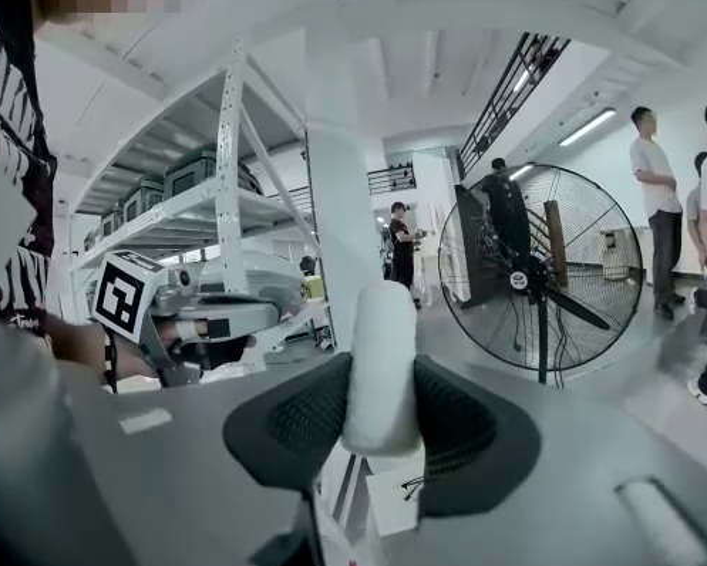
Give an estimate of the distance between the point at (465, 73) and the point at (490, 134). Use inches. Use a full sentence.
The distance from the point at (465, 73) to the point at (490, 134) is 93 in.
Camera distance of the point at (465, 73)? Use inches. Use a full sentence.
In camera coordinates, the point at (465, 73) has a depth of 137 in.
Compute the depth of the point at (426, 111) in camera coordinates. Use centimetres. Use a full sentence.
The range from the camera to the point at (426, 111) is 489 cm.
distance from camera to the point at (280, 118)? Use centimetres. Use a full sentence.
From the viewpoint of this photo, the point at (280, 118) is 77 cm away.
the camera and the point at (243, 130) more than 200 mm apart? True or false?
true
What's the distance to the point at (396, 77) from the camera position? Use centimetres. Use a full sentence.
Looking through the camera, the point at (396, 77) is about 403 cm away.
